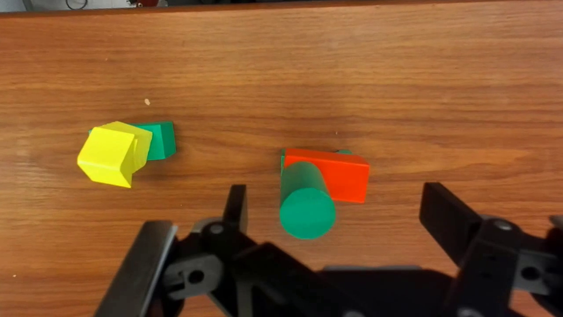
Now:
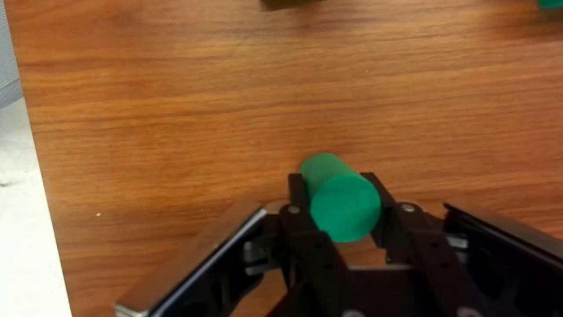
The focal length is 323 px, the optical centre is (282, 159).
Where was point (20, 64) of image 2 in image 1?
out of view
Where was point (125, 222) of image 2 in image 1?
[33, 278]
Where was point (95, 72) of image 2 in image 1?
[12, 187]
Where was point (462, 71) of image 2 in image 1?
hidden
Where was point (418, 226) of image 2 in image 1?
on the gripper
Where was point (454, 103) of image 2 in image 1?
hidden
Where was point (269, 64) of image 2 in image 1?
[125, 192]
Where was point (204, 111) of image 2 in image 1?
[83, 216]
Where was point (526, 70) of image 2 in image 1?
hidden
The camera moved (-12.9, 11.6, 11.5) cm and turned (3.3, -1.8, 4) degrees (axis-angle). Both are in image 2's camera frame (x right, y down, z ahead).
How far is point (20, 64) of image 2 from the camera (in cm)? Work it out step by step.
Match in image 1: out of view, so can't triangulate
Depth by eye: about 20.2 cm
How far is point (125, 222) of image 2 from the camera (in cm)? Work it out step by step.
Match in image 1: (33, 278)
Lens distortion: small
Without the rotation = (33, 278) rotated by (-3.3, 1.8, -4) degrees = (52, 313)
Shift in y = 313 - 222 = 91 px
Pixels from centre = 313 - 159 = 154 px
Depth = (focal length * move down - pixels from centre * move ahead) / shift = (323 * 11.6 - 154 * 11.5) / 91 = (3746.8 - 1771) / 91 = 1975.8 / 91 = 21.7 cm
